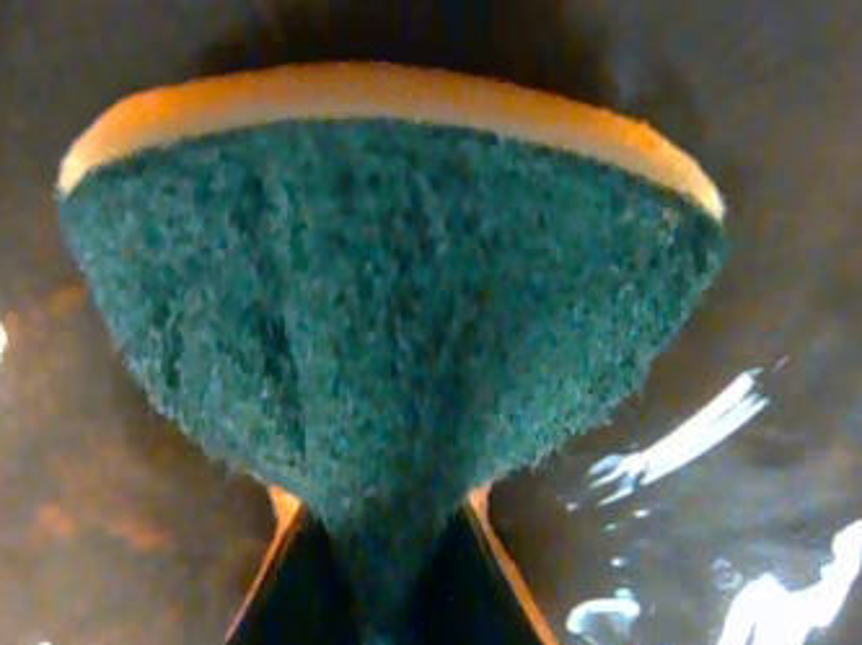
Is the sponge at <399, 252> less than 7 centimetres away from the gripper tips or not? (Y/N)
Y
